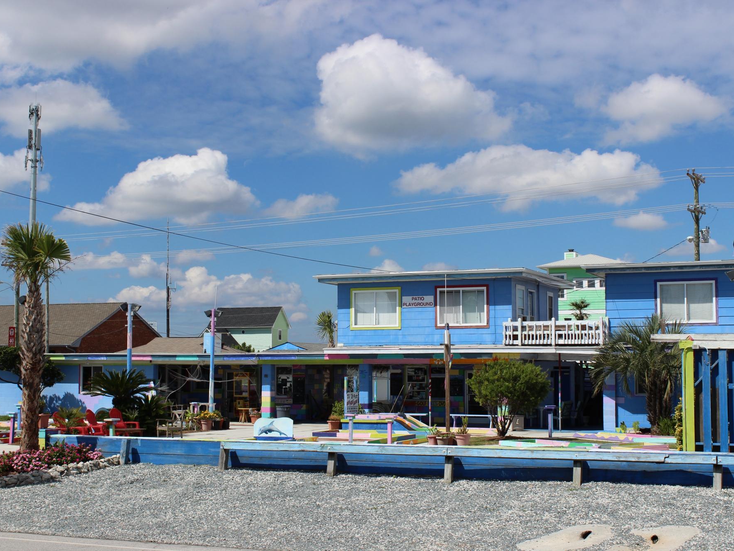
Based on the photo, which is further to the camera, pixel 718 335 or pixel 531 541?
pixel 718 335

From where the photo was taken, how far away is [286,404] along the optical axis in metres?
34.3

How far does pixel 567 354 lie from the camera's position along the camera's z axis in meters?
27.0

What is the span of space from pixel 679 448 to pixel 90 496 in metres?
10.8

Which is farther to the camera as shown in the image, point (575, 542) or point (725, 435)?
point (725, 435)

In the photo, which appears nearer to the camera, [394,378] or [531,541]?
[531,541]

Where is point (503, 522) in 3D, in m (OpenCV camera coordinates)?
(1.80, 3.27, 10.64)

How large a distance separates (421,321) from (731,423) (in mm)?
17379

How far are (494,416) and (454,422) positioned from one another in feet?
4.82

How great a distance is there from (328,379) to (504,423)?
528 inches

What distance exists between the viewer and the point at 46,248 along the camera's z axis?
15.9m

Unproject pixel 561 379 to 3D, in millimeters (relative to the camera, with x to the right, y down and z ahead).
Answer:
(7447, 3963, 30738)

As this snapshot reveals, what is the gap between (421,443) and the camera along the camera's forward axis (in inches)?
811

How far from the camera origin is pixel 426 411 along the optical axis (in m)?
30.9

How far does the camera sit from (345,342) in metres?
30.4

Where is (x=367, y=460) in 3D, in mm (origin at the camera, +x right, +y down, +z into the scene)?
(14, 3143, 13611)

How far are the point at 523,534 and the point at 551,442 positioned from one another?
10148mm

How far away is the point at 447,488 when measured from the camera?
12496mm

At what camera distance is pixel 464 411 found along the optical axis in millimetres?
30354

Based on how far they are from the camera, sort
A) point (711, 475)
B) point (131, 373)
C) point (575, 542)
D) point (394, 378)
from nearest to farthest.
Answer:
point (575, 542) → point (711, 475) → point (131, 373) → point (394, 378)

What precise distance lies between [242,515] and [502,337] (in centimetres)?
1809

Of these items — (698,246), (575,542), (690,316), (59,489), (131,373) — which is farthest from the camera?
(698,246)

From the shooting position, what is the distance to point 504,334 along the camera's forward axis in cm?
2790
